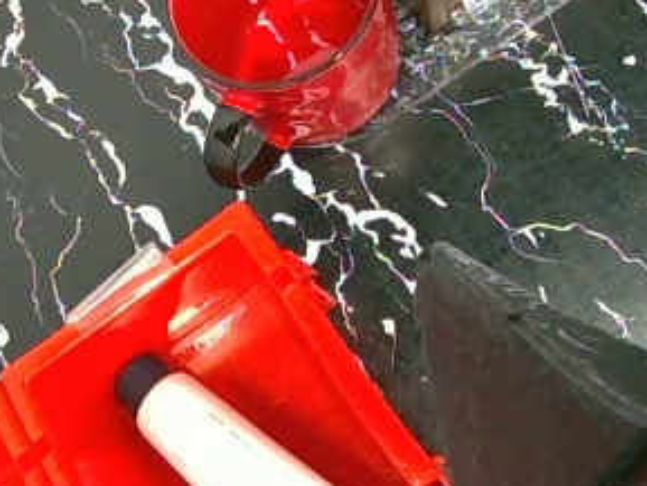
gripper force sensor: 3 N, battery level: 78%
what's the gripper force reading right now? 3 newtons
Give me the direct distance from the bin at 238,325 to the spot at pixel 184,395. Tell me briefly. Looks like 4.5 centimeters.
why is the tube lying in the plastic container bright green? it's not green, the tube is a pale whitish pink with a black cap.
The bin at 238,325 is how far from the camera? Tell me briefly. 39.9 centimeters.
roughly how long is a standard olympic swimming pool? an olympic swimming pool is 50 metres long.
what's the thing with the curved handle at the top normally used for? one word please drinking
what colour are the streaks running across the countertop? mostly white
